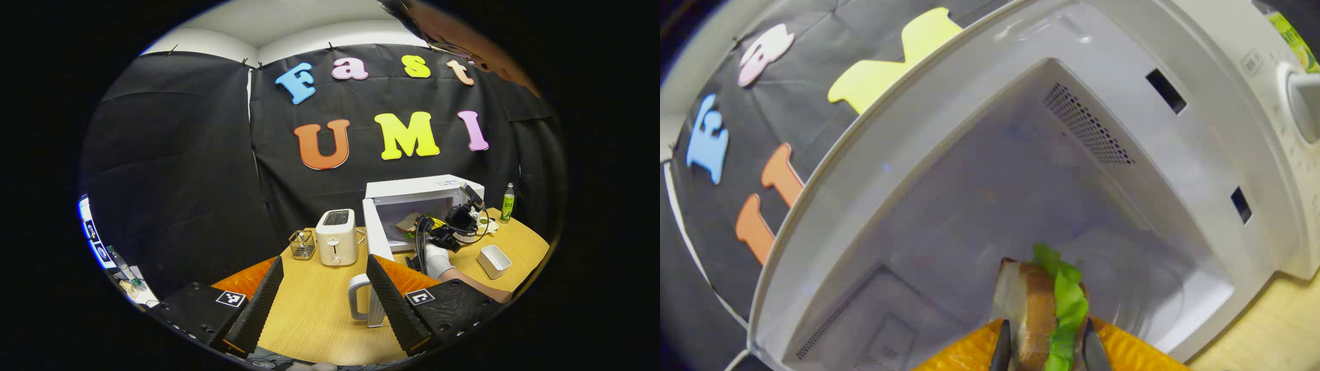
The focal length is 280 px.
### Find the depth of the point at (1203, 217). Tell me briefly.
Looks like 10.2 centimeters.

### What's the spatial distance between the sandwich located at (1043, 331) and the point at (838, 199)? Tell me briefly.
I get 10.2 centimeters.

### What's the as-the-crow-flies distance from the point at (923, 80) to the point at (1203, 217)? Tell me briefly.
I'd say 13.9 centimeters.

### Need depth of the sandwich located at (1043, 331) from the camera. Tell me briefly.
It's roughly 9.7 centimeters from the lens.

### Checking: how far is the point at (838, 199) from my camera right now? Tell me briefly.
Its depth is about 9.5 centimeters.

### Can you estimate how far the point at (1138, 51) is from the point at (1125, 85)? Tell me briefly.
That's roughly 2.1 centimeters.

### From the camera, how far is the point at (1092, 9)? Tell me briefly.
It's roughly 8.4 centimeters from the lens.

